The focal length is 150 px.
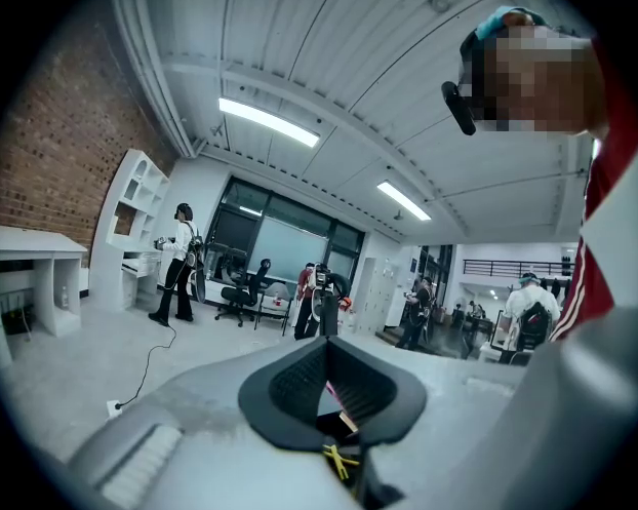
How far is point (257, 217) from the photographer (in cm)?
310.1

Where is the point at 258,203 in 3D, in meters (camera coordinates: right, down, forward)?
(-1.299, -1.113, 3.149)

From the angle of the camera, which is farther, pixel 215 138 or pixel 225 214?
pixel 225 214

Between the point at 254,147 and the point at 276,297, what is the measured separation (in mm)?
2613

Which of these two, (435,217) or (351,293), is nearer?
(435,217)

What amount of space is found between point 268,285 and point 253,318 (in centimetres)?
82.5

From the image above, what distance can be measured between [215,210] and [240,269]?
1.29m

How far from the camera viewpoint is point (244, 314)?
8.598ft

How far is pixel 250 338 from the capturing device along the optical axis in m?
1.90

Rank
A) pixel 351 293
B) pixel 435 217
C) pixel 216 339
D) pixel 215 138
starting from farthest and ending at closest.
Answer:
1. pixel 351 293
2. pixel 435 217
3. pixel 215 138
4. pixel 216 339

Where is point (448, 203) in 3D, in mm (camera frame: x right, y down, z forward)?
(2236, -903, 2131)

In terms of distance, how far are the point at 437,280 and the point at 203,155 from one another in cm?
756.2

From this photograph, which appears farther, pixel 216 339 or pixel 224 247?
pixel 224 247

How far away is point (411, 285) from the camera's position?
4503mm

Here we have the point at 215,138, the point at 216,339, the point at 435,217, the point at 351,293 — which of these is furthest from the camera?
the point at 351,293

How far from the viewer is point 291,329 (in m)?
2.58

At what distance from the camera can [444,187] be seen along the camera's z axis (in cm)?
184.9

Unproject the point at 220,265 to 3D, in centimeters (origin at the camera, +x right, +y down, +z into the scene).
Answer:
(-201.3, 20.2, 284.4)

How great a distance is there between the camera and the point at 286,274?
3.39 meters

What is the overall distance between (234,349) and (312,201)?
3.00m

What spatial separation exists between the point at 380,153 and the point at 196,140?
3.20m

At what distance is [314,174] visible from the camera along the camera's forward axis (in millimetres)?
2733

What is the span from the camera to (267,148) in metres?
2.25
